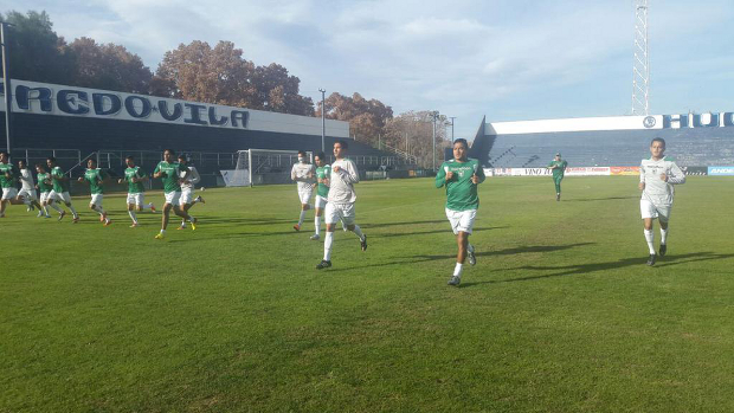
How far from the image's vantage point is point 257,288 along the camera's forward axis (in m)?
7.36

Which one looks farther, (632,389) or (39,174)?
(39,174)

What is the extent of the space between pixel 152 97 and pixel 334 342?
47.0 m

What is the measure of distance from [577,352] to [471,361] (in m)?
0.97

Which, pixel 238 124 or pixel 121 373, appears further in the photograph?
pixel 238 124

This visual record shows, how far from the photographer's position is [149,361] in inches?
182

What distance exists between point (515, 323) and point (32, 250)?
960 centimetres

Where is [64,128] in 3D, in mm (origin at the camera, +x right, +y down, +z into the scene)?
(-21976, -5677, 40719)

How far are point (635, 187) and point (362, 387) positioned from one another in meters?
35.5

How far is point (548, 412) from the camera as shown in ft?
12.1

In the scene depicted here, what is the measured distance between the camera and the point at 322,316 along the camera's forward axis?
596 centimetres

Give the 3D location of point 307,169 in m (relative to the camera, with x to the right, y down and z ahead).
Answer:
(-1.43, -0.88, 13.38)

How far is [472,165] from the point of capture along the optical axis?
7.69m

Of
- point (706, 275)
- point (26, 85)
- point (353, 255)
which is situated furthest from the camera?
point (26, 85)

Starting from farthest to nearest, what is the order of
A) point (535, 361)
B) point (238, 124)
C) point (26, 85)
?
point (238, 124)
point (26, 85)
point (535, 361)

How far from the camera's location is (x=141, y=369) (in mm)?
4441

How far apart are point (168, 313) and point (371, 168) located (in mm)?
62126

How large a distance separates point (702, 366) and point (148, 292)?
6091mm

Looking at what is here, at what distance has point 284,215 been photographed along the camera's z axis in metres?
18.0

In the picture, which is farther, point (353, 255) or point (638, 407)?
point (353, 255)

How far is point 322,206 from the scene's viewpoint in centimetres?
1265

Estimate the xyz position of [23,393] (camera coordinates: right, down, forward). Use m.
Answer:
(-2.46, 1.34, 4.01)

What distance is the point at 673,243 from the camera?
11.3 metres
